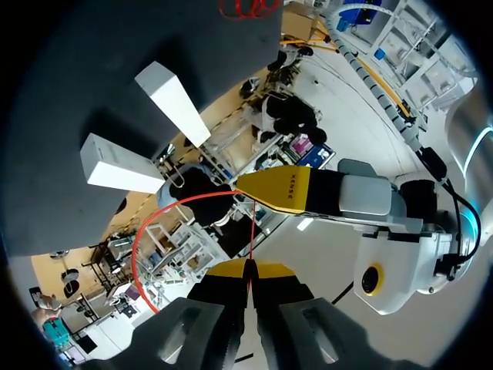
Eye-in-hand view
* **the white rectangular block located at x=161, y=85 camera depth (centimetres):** 21
